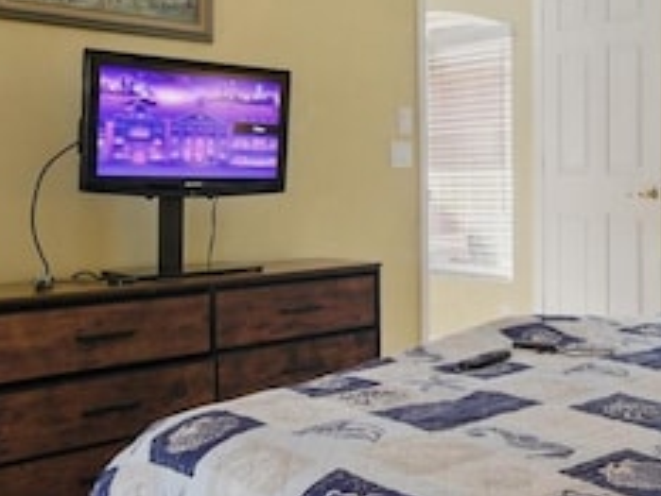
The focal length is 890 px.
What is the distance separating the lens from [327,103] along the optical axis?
386cm

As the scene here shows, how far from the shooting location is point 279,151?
3.40 metres

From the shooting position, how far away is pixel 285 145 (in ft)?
11.2

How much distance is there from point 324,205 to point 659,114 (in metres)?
1.56

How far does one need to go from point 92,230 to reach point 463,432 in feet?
7.40

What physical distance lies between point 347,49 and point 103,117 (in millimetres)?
1255

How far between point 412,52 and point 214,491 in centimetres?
303

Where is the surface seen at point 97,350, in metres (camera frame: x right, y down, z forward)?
(-0.64, 0.29, 2.85)

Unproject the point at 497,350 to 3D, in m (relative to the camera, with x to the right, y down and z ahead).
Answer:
(0.36, 0.22, 1.90)

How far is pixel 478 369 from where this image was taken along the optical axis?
1802 millimetres

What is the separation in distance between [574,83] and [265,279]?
2.05 metres

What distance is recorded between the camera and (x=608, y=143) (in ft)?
13.5

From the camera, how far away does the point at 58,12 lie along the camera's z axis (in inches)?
127

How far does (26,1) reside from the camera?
3171 mm

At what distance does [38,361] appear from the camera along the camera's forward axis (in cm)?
276

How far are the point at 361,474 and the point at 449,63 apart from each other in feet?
15.4

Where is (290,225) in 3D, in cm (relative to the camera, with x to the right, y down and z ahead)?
(-14, -10, 379)

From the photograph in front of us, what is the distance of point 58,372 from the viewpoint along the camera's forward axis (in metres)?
2.80
